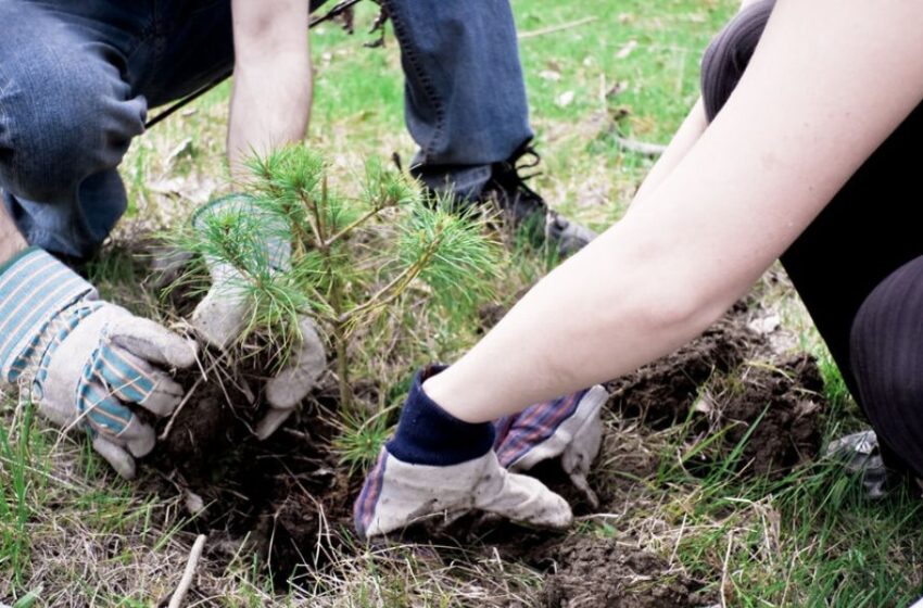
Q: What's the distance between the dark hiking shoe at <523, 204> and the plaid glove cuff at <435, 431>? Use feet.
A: about 2.2 ft
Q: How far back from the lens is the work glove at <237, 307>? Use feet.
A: about 4.6 ft
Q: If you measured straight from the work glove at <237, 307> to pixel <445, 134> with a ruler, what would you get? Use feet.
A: about 1.7 ft
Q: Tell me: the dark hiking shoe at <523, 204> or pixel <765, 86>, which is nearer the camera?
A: pixel <765, 86>
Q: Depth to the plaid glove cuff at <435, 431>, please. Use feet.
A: about 4.1 ft
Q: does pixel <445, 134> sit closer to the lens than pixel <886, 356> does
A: no
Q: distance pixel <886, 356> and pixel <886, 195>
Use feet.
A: about 0.6 ft
